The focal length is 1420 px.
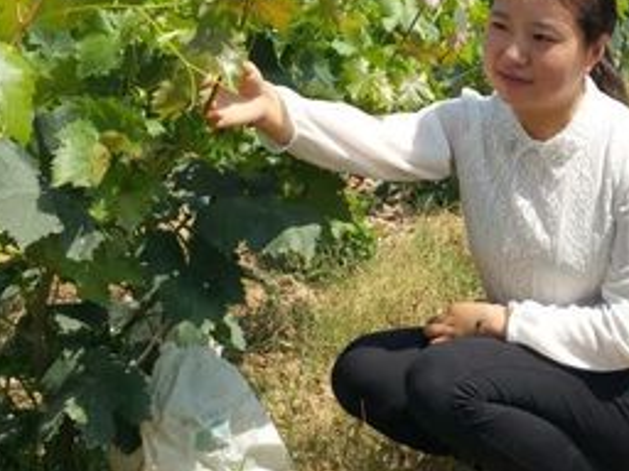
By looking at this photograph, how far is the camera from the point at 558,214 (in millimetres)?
2654

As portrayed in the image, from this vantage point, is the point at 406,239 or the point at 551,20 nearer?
the point at 551,20

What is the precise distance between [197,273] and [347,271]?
2368 mm

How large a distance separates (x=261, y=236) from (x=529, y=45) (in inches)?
23.7

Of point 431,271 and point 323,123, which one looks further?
point 431,271

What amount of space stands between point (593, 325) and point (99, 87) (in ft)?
3.20

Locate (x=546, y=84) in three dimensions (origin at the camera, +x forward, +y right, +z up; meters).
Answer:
(2.56, 0.42, 0.28)

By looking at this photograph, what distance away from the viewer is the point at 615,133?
264 centimetres

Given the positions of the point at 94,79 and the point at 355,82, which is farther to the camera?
the point at 355,82

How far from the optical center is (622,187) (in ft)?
8.53

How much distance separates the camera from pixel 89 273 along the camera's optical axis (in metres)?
2.29

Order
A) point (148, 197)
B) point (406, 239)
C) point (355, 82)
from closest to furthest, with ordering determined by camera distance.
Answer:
point (148, 197) < point (355, 82) < point (406, 239)

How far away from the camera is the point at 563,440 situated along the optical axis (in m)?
2.61

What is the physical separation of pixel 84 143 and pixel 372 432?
1197 mm

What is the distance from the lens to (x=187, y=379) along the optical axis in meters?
2.60

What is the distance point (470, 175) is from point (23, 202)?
0.99m

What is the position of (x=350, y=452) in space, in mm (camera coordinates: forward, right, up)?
(2981, 75, -451)

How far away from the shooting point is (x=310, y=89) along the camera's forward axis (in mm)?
2753

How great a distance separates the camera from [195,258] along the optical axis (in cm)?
249

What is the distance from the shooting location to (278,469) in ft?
8.82

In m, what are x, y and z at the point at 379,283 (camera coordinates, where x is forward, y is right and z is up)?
(4.40, 0.20, -0.15)

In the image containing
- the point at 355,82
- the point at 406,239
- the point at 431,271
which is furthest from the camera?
the point at 406,239

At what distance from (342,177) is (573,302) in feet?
1.68
